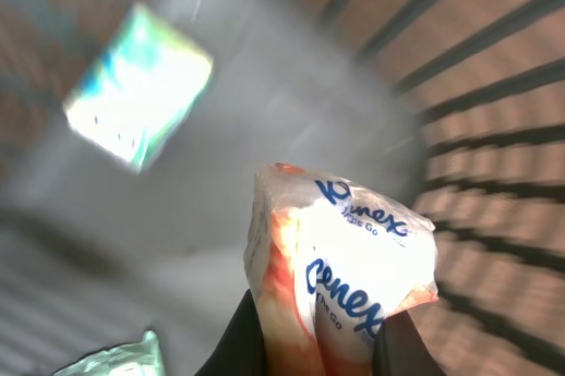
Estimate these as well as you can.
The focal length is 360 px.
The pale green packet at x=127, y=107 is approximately 2.5 inches in width.
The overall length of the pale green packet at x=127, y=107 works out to 3.8 inches.
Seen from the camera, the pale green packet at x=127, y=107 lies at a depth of 8.6 inches.
